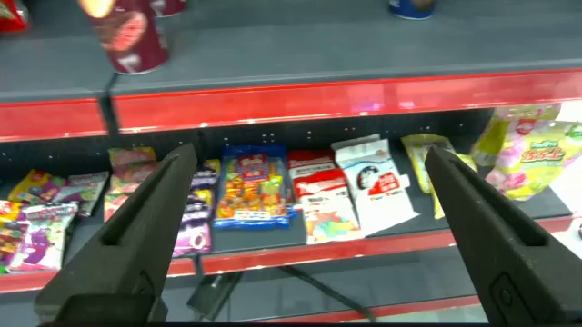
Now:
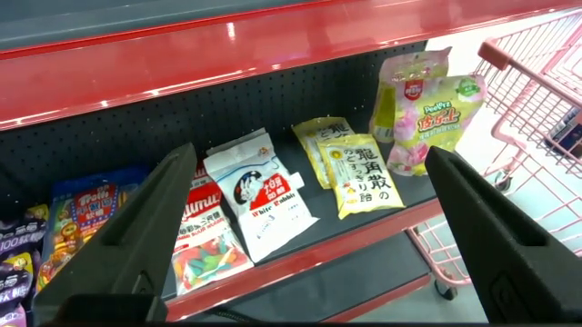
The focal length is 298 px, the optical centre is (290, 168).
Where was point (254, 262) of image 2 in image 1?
[365, 235]
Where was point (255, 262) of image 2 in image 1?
[366, 234]
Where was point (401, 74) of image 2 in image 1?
[514, 111]
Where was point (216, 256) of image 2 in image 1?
[338, 223]
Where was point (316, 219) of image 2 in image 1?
[417, 214]
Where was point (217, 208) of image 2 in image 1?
[344, 188]
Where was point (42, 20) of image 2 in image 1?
[357, 66]
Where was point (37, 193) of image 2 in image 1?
[209, 150]
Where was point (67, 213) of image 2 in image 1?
[234, 169]
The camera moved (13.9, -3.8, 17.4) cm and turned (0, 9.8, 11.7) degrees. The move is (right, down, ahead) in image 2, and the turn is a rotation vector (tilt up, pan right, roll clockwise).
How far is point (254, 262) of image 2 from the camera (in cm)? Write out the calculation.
Match in image 1: (365, 235)
Lens distortion: small
Corrected for the turn = (365, 235) rotated by (0, -9.8, -11.7) degrees = (324, 222)
Shift in x = 324 − 254 = 70 px
Pixels from centre = 324 − 290 = 34 px
Depth = (focal length × move right − pixels from centre × move ahead) / shift = (298 × 13.9 − 34 × 17.4) / 70 = (4142.2 − 591.6) / 70 = 3550.6 / 70 = 50.7 cm
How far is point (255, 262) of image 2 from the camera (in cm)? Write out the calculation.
Match in image 1: (366, 234)
Lens distortion: small
Corrected for the turn = (366, 234) rotated by (0, -9.8, -11.7) degrees = (325, 221)
Shift in x = 325 − 255 = 70 px
Pixels from centre = 325 − 290 = 35 px
Depth = (focal length × move right − pixels from centre × move ahead) / shift = (298 × 13.9 − 35 × 17.4) / 70 = (4142.2 − 609) / 70 = 3533.2 / 70 = 50.5 cm
